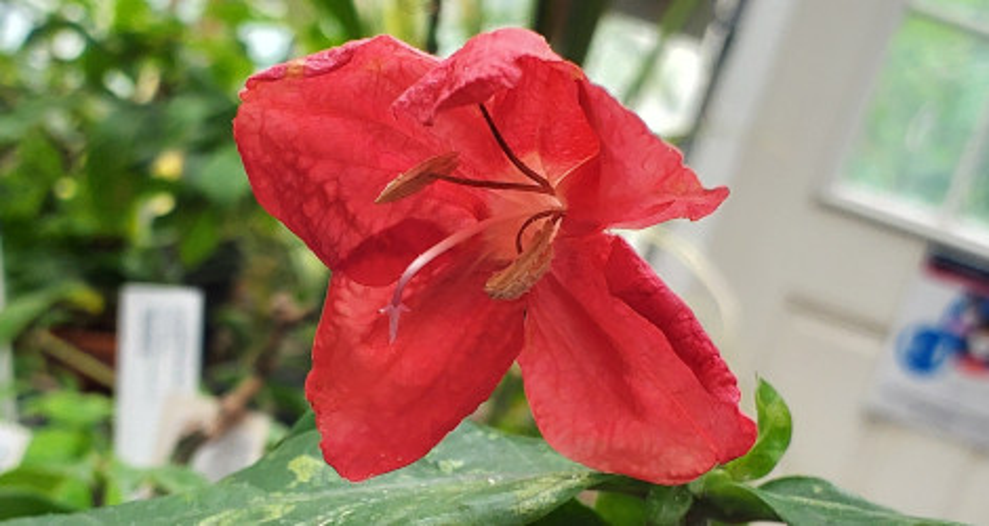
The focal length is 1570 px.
Input: What's the range from the camera to the red petal near column 344, row 156 in millimetres?
Output: 167 millimeters
Input: Please tell me the depth of the red flower as seen from the camera. I need it in millimetres.
Output: 173 millimeters
Input: Check whether the distance from the camera to the flower petal near column 626, row 371 exceeds 66 millimeters. (Y/N)
Output: Y
Input: Determine whether the surface at column 659, row 438 is positioned at a distance of less than 300 millimeters from the camera. (Y/N)
Output: Y
Input: How far from the camera would you say the surface at column 558, row 249 is in millimetres?
Output: 168 millimeters
Input: Could you estimate how far the surface at column 613, row 167 is from the camera in millimetres?
Output: 157 millimeters
Input: Distance of the surface at column 463, row 327 from the lens in millimetres?
Output: 170 millimeters
